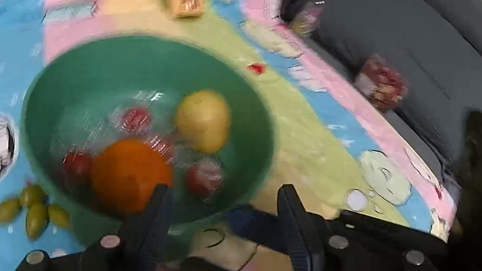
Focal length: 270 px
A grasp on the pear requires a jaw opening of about 2.3 in.
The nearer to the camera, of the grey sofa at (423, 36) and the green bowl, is the green bowl.
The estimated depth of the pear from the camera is 9.7 in.
